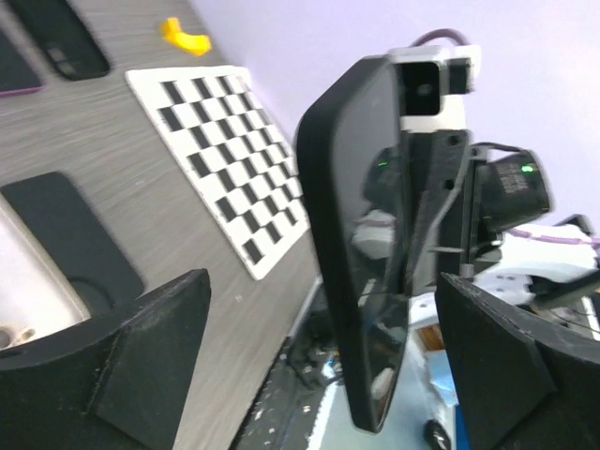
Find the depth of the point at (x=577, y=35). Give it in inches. 24.7 inches
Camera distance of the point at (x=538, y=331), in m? 0.081 meters
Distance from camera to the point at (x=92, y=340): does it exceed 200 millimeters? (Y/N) N
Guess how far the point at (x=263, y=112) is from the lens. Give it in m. 0.827 meters
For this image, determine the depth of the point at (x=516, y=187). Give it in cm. 31.0 centimeters
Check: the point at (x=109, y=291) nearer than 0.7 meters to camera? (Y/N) Y
